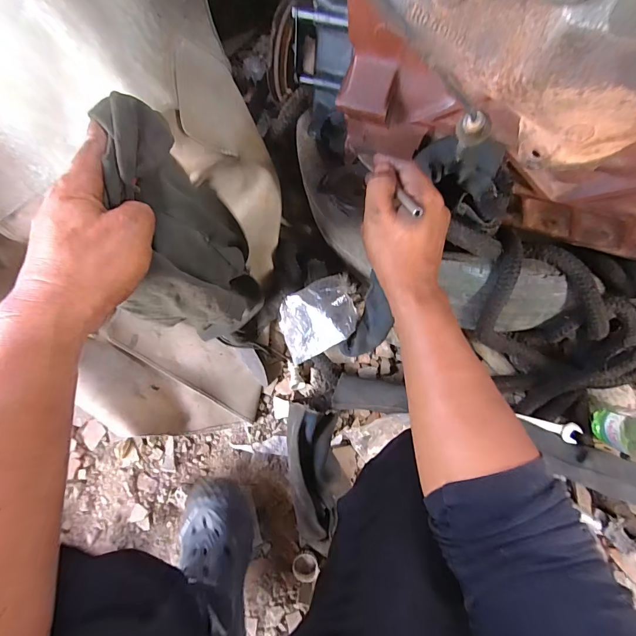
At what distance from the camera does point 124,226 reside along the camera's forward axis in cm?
22.8

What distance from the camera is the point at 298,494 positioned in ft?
1.975

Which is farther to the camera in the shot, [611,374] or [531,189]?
[611,374]

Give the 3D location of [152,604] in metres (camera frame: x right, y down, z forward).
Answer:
(-0.139, 0.241, 0.317)

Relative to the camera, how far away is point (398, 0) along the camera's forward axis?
0.255 meters

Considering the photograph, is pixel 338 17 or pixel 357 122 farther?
pixel 357 122

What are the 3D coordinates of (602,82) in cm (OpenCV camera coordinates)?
(16.5, -13.7, 21.9)

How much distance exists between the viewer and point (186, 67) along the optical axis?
505 mm

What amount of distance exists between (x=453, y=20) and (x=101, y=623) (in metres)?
0.463

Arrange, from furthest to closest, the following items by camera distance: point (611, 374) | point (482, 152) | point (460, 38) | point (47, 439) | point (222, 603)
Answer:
point (611, 374), point (222, 603), point (482, 152), point (460, 38), point (47, 439)

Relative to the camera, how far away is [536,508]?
0.245 m

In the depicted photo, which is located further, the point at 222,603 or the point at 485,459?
the point at 222,603

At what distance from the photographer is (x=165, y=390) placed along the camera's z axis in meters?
0.657

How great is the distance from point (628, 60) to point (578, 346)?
0.537 m

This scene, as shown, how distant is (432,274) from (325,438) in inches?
14.97

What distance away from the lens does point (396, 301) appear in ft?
1.041

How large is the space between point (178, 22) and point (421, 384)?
550 millimetres

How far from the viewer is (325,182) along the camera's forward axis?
0.441m

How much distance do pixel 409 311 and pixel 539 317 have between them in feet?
1.247

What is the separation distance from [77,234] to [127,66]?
306 millimetres

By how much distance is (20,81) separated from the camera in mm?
410

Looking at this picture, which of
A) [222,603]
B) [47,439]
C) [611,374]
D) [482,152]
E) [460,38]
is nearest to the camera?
[47,439]

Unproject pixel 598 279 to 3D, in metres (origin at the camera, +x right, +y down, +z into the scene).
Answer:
(0.411, -0.056, 0.553)
